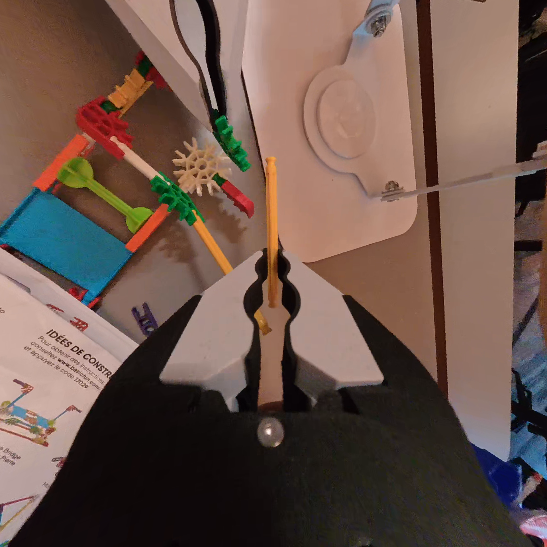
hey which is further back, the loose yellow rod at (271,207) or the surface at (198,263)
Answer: The surface at (198,263)
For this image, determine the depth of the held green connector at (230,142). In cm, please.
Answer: Around 12.4 cm
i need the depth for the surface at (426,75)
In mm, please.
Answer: Around 240 mm
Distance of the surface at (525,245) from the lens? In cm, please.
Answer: Around 137.2 cm
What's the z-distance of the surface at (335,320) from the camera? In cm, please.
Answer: Around 8.3 cm
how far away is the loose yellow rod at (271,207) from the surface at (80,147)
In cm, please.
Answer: Around 11.3 cm
